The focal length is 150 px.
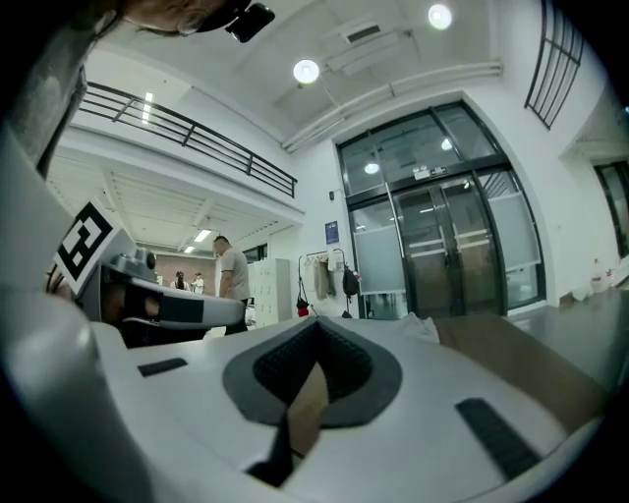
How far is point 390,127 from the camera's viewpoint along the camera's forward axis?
2769 mm

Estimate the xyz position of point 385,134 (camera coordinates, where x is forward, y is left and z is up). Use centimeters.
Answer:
(282.9, -162.8, 263.6)

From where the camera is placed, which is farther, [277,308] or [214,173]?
[277,308]

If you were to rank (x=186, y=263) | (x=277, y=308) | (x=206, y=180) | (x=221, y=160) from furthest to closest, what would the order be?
(x=186, y=263) → (x=277, y=308) → (x=221, y=160) → (x=206, y=180)

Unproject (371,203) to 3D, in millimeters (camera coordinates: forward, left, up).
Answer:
(2863, -1125, 851)

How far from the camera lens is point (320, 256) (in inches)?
105.02

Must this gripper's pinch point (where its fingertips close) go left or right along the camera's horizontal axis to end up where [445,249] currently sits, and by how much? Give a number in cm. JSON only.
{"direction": "right", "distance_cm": 210.0}

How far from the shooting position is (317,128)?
3227mm

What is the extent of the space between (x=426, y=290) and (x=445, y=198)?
159.6cm

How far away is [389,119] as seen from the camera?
2682 millimetres

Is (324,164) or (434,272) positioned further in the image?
(324,164)

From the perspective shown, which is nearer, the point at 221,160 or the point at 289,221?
the point at 221,160

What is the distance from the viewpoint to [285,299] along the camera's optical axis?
319.8 centimetres

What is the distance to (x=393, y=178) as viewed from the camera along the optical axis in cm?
264.8

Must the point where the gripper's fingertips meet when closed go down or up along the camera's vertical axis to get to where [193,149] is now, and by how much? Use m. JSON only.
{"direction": "up", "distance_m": 1.594}

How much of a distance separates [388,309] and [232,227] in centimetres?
436.3

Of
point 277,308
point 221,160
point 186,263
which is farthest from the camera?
point 186,263

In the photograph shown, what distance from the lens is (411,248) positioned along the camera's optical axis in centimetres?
231.1

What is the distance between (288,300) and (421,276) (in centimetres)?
273.9

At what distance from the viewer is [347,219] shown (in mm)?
2989

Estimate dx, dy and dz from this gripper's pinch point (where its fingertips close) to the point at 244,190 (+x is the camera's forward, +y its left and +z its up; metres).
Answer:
(2.153, 1.210, 0.984)

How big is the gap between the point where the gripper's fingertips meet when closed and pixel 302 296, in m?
3.026

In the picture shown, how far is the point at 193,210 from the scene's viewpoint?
2.650 metres

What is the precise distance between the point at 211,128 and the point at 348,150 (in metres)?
3.147

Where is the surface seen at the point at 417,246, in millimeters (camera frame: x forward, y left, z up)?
(2255, -1716, -10)

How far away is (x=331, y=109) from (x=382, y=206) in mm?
2914

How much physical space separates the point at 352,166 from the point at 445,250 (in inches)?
105.46
